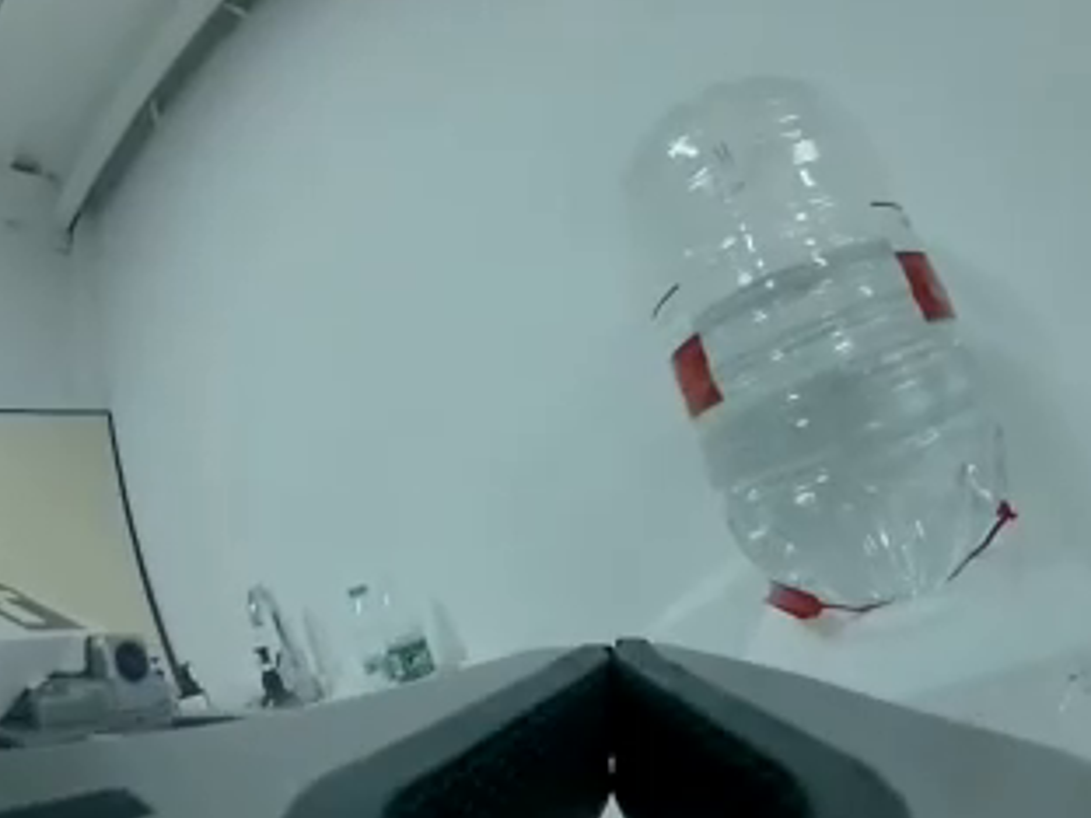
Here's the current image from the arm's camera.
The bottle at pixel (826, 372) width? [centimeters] Approximately 22.1 cm.
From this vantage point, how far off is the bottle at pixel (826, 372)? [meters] Approximately 0.346 m.
